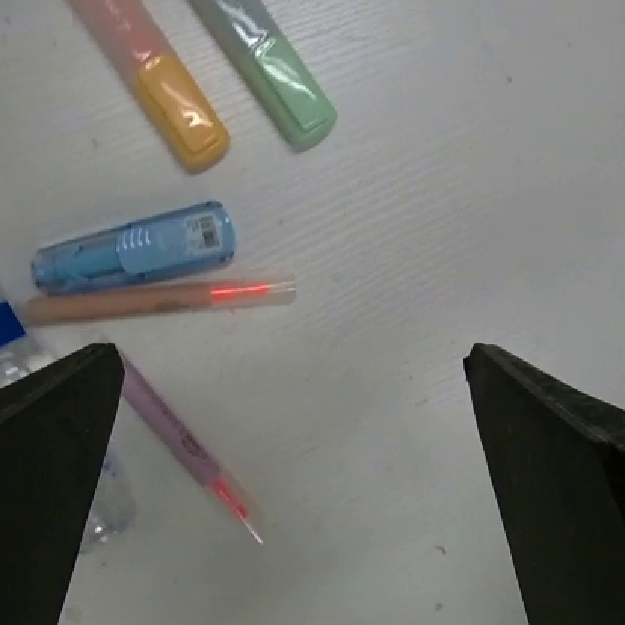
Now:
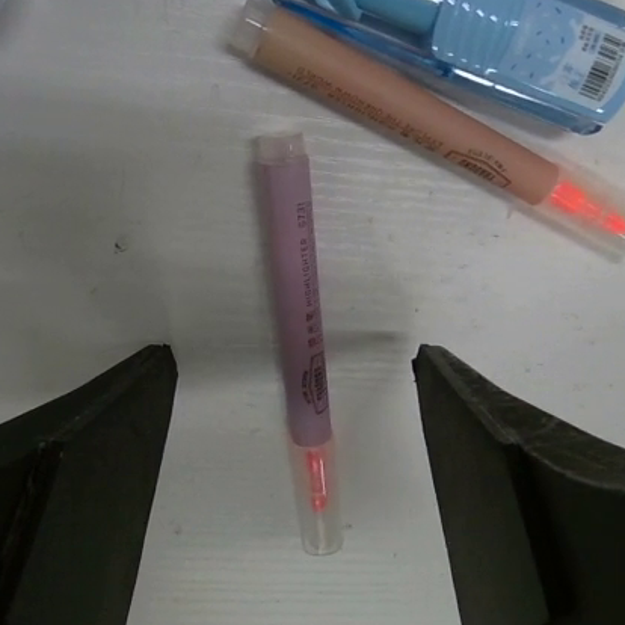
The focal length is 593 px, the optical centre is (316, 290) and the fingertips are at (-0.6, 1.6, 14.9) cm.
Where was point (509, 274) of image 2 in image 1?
[254, 338]
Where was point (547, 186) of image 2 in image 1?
[207, 295]
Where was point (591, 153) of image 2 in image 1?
[251, 260]
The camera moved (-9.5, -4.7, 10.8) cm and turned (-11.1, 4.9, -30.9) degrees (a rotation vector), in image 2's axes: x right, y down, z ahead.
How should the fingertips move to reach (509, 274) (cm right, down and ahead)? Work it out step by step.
Match in image 1: (254, 338)
Lens distortion: small
With the camera's turn undone = (254, 338) rotated by (11.1, -4.9, 30.9) degrees = (218, 175)
Disparity in x = 218 - 509 = -291 px
Pixels from centre = 218 - 316 = -98 px
Depth = (focal length * move right - pixels from centre * move ahead) / disparity = (593 * (-9.5) - (-98) * 10.8) / (-291) = (-5633.5 - (-1058.4)) / (-291) = -4575.1 / (-291) = 15.7 cm
Right of the camera = (x - centre x) * depth / focal length = (509 - 316) * 15.7 / 593 = 5.1 cm
Down from the camera = (y - centre y) * depth / focal length = (274 - 290) * 15.7 / 593 = -0.4 cm
Offset = (right, down, depth) - fingertips = (5.1, -0.4, 15.7) - (-0.6, 1.6, 14.9) = (5.7, -2.0, 0.8) cm
Is that point where the fingertips would close? no
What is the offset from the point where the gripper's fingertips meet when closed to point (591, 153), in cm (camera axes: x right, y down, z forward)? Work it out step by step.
Match in image 1: (251, 260)
Lens distortion: small
With the camera's turn undone = (251, 260) rotated by (11.1, -4.9, 30.9) degrees = (255, 102)
Disparity in x = 255 - 591 = -336 px
Pixels from centre = 255 - 316 = -61 px
Depth = (focal length * move right - pixels from centre * move ahead) / disparity = (593 * (-9.5) - (-61) * 10.8) / (-336) = (-5633.5 - (-658.8)) / (-336) = -4974.7 / (-336) = 14.8 cm
Right of the camera = (x - centre x) * depth / focal length = (591 - 316) * 14.8 / 593 = 6.9 cm
Down from the camera = (y - centre y) * depth / focal length = (153 - 290) * 14.8 / 593 = -3.4 cm
Offset = (right, down, depth) - fingertips = (6.9, -3.4, 14.8) - (-0.6, 1.6, 14.9) = (7.5, -5.0, -0.1) cm
Is that point where the fingertips would close? no
